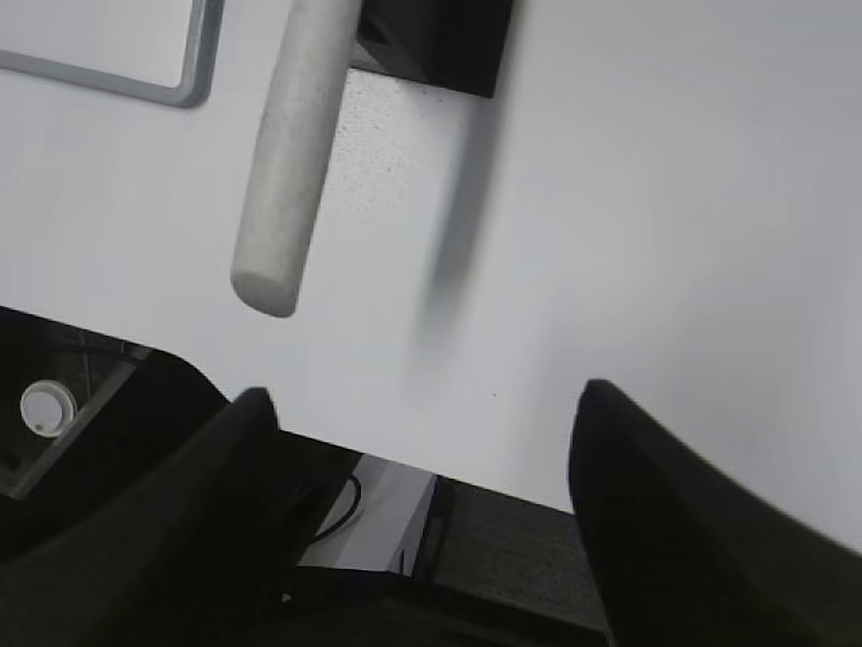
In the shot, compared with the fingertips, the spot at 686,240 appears higher.
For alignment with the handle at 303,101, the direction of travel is left.
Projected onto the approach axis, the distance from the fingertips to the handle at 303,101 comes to 80 mm.
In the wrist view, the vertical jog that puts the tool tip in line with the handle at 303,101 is 48 mm up.
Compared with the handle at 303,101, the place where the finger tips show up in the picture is lower.
